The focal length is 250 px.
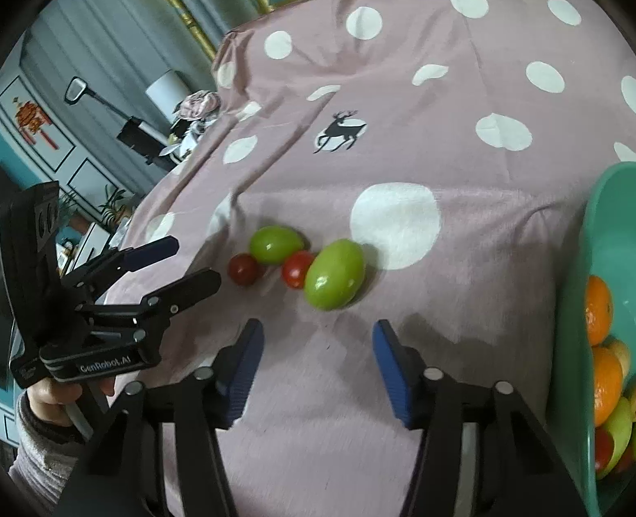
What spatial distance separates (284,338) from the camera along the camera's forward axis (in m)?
0.18

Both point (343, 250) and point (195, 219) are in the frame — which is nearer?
point (343, 250)

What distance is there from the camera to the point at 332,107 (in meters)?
0.34

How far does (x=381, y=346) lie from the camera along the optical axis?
0.10 metres

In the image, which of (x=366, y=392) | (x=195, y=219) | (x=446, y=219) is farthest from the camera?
(x=195, y=219)

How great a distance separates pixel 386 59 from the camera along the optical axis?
0.33 meters

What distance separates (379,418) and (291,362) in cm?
7.2

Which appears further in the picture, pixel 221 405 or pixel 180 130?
pixel 180 130

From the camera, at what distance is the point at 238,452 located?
139 mm

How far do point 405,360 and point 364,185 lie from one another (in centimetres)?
13.5

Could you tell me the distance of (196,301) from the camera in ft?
0.45

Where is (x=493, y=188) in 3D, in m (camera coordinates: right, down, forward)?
(0.120, -0.049, 0.137)

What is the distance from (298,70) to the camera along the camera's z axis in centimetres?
40.9

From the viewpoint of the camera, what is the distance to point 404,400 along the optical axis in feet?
0.23

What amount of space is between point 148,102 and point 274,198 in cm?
146.5

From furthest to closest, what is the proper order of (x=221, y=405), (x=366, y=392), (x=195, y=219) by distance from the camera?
1. (x=195, y=219)
2. (x=366, y=392)
3. (x=221, y=405)

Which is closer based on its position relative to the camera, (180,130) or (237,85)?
(237,85)

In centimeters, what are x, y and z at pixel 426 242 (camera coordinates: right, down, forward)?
(7.7, -1.1, 16.7)

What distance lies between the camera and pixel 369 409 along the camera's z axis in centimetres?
12.6

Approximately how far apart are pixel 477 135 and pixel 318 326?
0.791 feet

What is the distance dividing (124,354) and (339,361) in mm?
127

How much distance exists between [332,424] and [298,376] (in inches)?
1.64

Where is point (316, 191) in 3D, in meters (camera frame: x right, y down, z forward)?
(-0.001, -0.055, 0.204)
